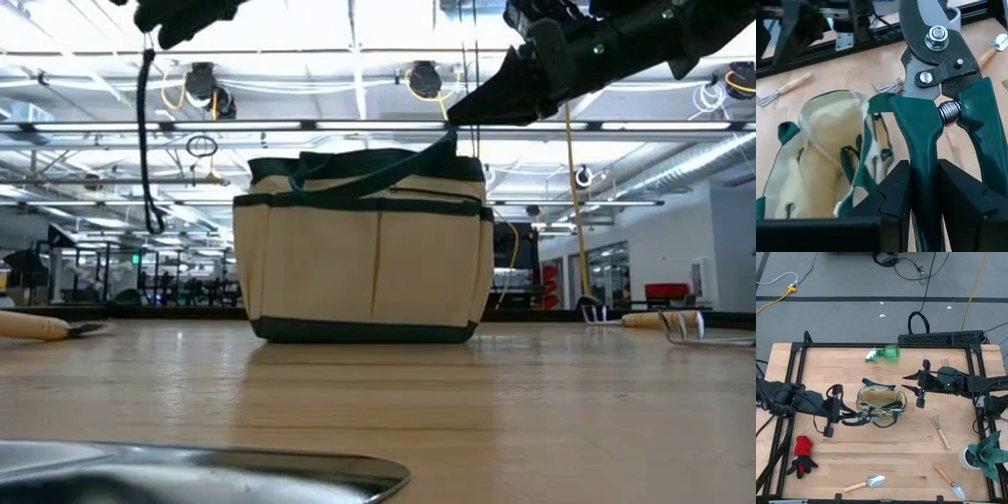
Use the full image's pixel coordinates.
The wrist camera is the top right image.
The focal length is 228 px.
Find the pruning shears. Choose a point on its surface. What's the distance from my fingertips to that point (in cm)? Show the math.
Where the fingertips would meet: at (920, 168), depth ≈ 11.0 cm
Pruning shears: at (943, 119), depth ≈ 10.7 cm
Ahead = object depth - fingertip depth = 10.7 - 11.0 = -0.3 cm
Right of the fingertips ≈ 1.1 cm
Down from the fingertips ≈ -2.3 cm
Distance = sqrt(ahead^2 + right^2 + down^2) = sqrt((-0.3)^2 + 1.1^2 + (-2.3)^2) = 2.6 cm
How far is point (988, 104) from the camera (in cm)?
10.9
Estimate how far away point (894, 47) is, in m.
0.610
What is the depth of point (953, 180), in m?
0.081
